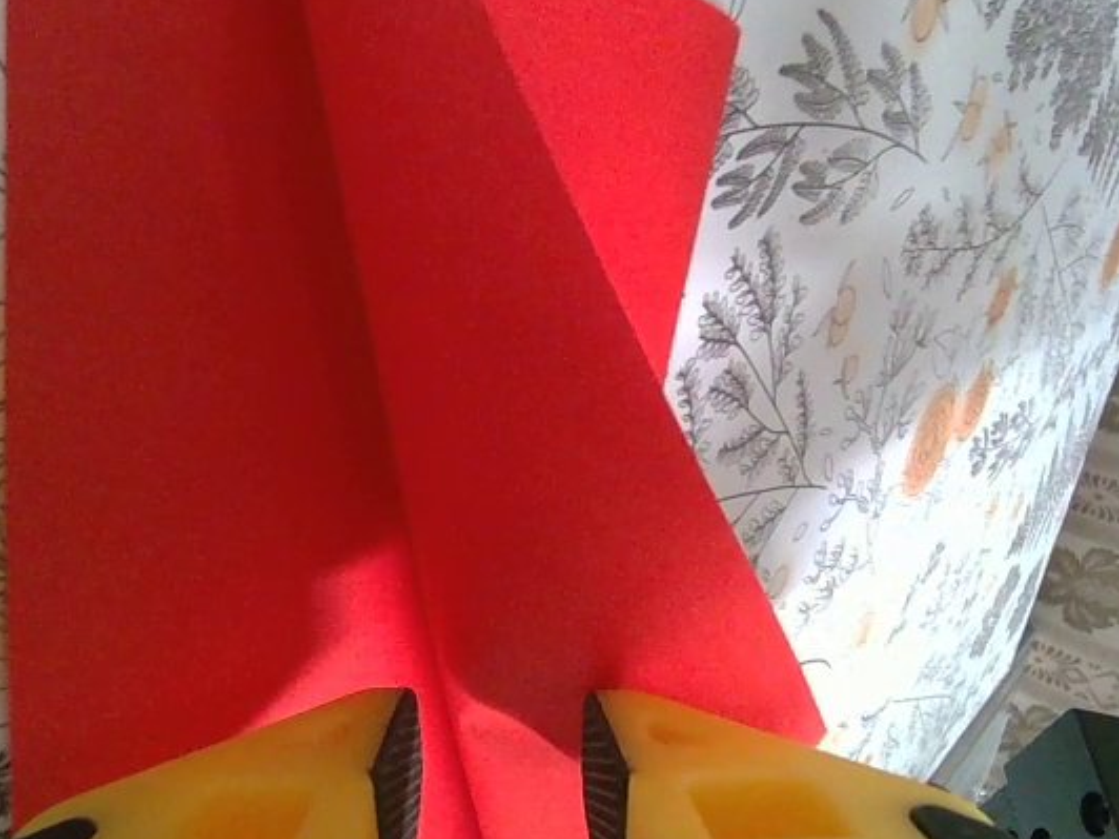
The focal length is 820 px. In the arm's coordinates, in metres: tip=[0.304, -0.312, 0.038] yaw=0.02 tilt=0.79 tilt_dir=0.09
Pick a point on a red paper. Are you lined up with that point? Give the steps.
Red paper: pixel (346, 268)
Going straight down, the gripper lands at: (424, 671)
Error right in the picture: about -0.002 m
Error up in the picture: about 0.050 m
Picture right, in the arm's axes = (cos(yaw), sin(yaw)) = (cos(0.02), sin(0.02)) = (1.000, 0.020)
Picture up, in the arm's axes = (-sin(yaw), cos(yaw)) = (-0.020, 1.000)
Move = error right * picture right + error up * picture up = -0.002 * (1.000, 0.020) + 0.050 * (-0.020, 1.000) = (-0.003, 0.050) m
New position = tip + move = (0.304, -0.312) + (-0.003, 0.050) = (0.301, -0.262) m
Distance to move = sqrt((-0.003)^2 + 0.050^2) = 0.050 m
Lined up (within 0.02 m)? 0.050 >= 0.02, so no
